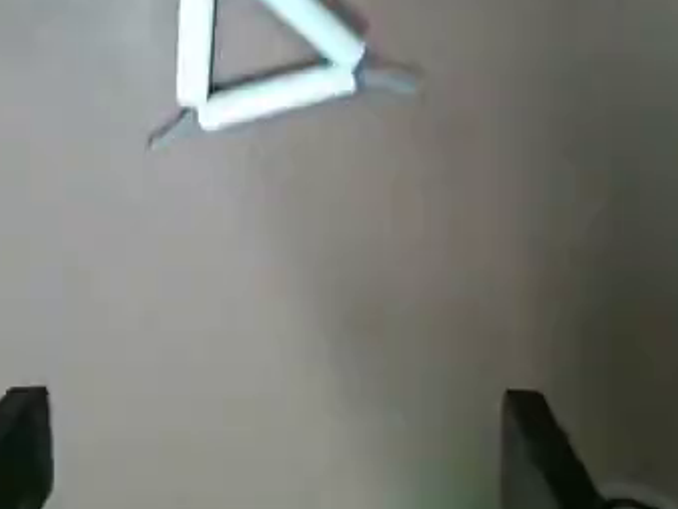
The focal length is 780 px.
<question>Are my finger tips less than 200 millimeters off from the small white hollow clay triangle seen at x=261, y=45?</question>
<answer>yes</answer>
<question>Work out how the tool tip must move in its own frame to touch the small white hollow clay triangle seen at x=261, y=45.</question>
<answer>left: 14 millimeters, up: 72 millimeters and forward: 117 millimeters</answer>
